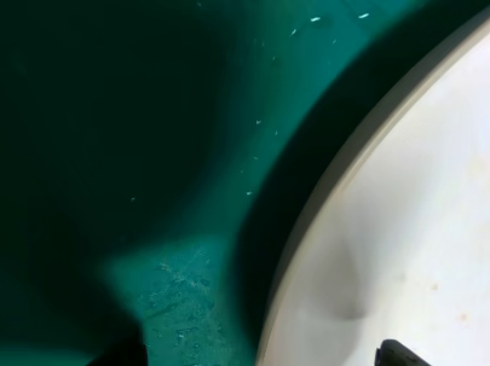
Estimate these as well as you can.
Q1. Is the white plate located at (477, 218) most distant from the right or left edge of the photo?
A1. left

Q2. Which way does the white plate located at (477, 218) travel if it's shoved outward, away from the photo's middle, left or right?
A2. right

